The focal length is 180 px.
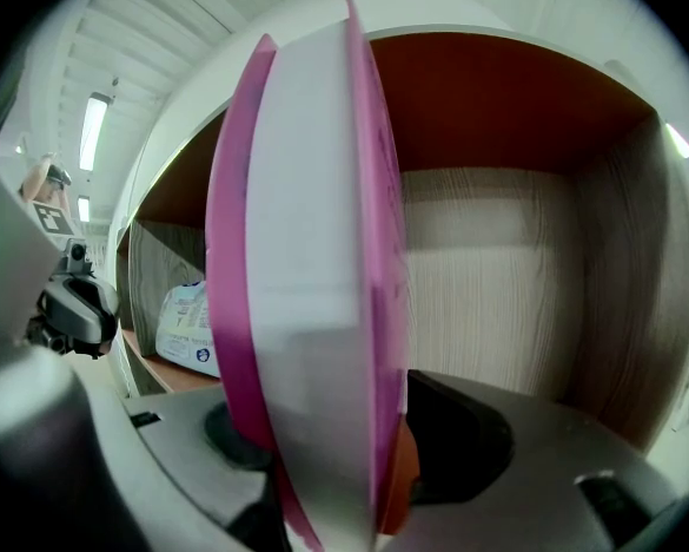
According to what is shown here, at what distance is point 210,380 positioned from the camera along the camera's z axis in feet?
0.47

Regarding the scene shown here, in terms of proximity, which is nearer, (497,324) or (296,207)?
(296,207)

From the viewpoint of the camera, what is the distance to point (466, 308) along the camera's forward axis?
0.478ft

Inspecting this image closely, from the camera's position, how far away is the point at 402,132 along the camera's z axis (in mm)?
118

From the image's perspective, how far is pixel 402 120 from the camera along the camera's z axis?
10.6 cm

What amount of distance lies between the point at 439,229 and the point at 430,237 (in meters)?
0.01

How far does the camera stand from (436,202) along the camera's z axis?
0.508ft

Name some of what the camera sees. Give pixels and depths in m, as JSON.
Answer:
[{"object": "back panel", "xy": [504, 283], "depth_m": 0.133}, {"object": "book", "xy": [307, 283], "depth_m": 0.048}]

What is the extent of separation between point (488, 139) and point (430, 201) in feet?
0.26

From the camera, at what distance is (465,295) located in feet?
0.48

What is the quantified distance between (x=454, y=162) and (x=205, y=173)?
0.24m

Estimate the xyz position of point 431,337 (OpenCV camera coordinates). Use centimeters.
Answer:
(8.5, 6.1, 15.7)

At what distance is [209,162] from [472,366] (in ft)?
1.04

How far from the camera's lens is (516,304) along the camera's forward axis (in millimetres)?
128

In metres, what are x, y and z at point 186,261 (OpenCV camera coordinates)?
(-0.278, -0.027, 0.256)

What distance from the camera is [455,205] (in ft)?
0.49

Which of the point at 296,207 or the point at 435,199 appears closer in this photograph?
the point at 296,207
